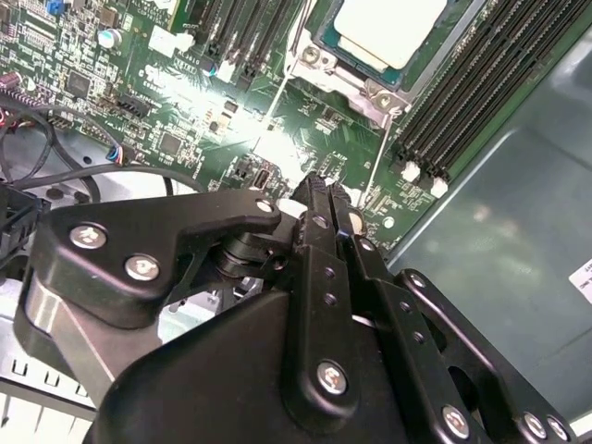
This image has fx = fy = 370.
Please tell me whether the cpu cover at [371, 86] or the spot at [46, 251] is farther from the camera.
cpu cover at [371, 86]

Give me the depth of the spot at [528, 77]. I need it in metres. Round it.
0.19

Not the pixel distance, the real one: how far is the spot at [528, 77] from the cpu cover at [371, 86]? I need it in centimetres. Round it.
8

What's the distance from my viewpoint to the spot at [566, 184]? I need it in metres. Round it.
0.16

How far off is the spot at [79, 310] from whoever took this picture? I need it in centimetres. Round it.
7

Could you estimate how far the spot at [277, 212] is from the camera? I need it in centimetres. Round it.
12

